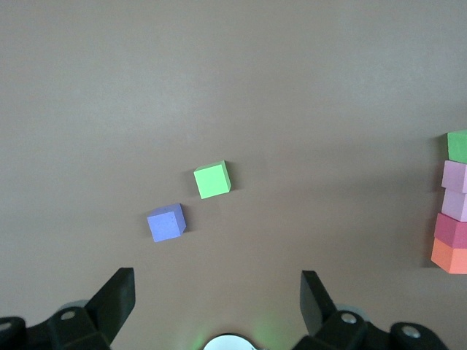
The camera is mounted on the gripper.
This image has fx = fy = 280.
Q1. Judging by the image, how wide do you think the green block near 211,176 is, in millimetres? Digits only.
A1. 66

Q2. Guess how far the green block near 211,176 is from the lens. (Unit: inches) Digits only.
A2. 22.9

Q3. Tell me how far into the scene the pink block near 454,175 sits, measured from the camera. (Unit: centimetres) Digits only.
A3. 59.4

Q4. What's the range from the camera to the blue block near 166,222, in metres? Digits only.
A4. 0.609

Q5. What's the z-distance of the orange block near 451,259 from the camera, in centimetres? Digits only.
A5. 61.0

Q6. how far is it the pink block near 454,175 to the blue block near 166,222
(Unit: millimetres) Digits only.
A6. 623

